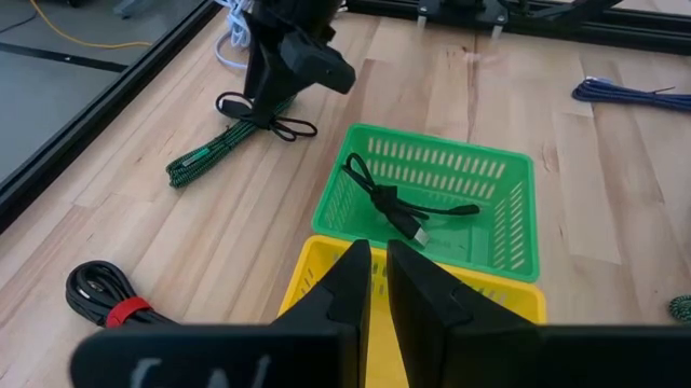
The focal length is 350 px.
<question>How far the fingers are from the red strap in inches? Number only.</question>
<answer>8.4</answer>
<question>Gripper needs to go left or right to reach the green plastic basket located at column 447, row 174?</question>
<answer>right</answer>
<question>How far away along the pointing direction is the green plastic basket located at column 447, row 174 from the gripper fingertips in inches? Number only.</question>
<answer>7.9</answer>
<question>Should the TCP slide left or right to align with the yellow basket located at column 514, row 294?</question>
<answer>right</answer>
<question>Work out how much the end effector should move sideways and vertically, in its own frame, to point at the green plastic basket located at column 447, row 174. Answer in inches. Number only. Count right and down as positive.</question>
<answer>[3.0, 1.2]</answer>
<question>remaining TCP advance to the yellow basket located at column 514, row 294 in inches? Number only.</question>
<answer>3.5</answer>
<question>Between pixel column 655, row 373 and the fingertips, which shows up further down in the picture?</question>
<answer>pixel column 655, row 373</answer>
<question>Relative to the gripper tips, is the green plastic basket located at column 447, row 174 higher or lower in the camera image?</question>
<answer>higher</answer>
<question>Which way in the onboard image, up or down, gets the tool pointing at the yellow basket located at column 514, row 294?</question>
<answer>down</answer>
